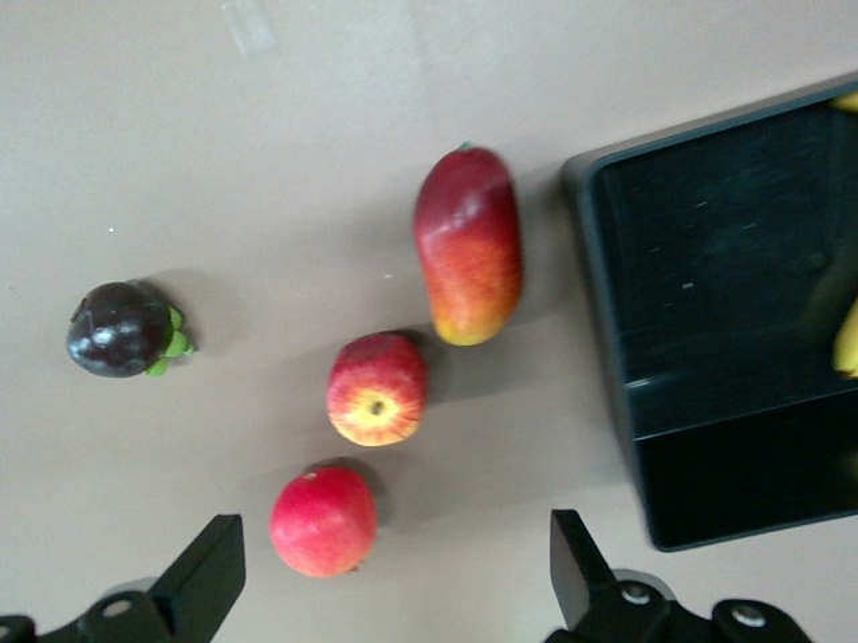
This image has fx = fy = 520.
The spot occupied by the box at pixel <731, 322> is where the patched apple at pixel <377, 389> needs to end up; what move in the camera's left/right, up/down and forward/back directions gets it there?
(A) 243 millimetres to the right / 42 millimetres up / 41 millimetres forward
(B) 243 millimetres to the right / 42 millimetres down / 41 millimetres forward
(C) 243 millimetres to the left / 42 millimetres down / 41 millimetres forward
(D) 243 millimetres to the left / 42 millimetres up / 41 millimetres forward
(A) 243 millimetres to the right / 42 millimetres up / 41 millimetres forward
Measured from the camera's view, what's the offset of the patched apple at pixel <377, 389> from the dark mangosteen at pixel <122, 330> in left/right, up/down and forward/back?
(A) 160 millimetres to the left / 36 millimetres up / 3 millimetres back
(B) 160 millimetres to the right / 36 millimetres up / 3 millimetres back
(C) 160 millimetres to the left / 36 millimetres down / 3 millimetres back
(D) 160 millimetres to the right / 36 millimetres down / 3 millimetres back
(D) 160 millimetres to the right / 36 millimetres down / 3 millimetres back
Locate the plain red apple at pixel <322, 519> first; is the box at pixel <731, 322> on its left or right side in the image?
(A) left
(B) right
(B) right
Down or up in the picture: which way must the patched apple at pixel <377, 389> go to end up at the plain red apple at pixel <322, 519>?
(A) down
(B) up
(A) down
